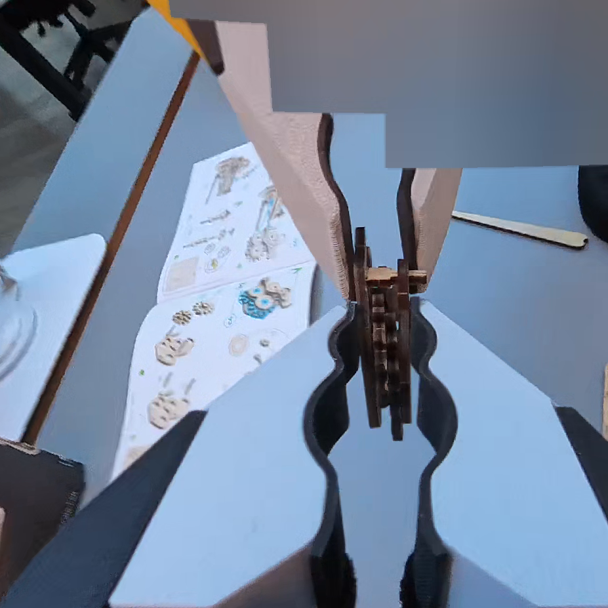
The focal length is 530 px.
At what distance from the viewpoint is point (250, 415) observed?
0.314ft

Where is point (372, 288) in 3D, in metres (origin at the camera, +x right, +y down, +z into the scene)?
(0.020, -0.003, 0.143)

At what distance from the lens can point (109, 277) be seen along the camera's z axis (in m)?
0.488

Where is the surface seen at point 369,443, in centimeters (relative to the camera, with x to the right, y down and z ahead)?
(3.6, 7.4, 26.8)

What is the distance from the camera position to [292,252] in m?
0.376

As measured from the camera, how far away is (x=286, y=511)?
0.075m

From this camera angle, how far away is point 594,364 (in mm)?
226

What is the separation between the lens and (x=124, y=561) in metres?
0.071

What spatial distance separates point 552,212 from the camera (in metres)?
0.283

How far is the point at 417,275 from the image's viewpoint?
0.463 feet

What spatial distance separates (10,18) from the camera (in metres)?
2.608
